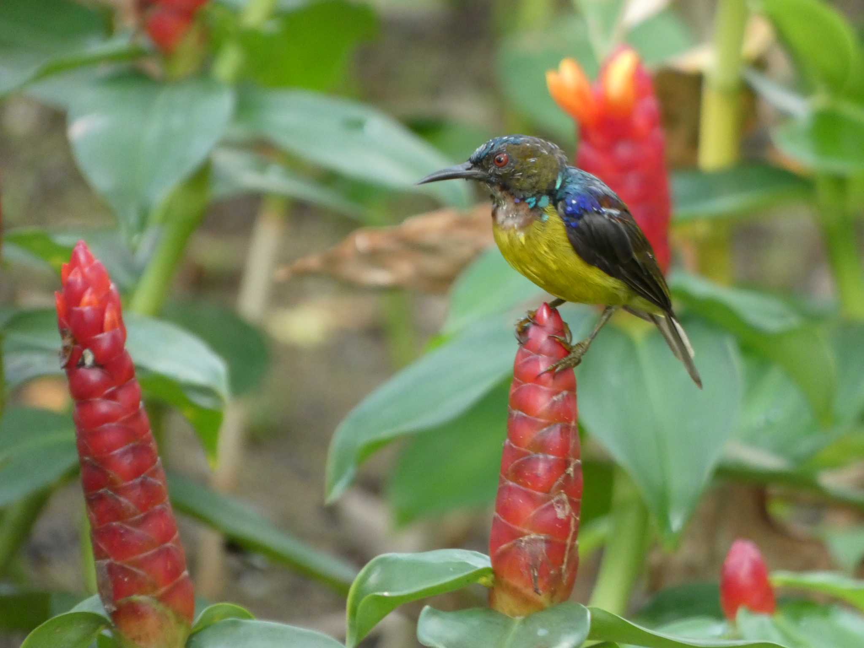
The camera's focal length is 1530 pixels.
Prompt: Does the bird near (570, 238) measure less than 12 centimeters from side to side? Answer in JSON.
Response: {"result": true}

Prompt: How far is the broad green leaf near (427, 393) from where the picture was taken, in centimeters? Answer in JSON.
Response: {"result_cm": 58.1}

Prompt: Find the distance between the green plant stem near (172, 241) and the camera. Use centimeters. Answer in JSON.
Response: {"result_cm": 65.9}

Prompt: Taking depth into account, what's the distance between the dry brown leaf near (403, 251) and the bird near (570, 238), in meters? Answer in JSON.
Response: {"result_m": 0.219}

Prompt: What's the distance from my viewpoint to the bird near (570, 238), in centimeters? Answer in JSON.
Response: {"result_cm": 50.1}

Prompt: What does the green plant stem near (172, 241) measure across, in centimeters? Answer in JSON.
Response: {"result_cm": 1.1}

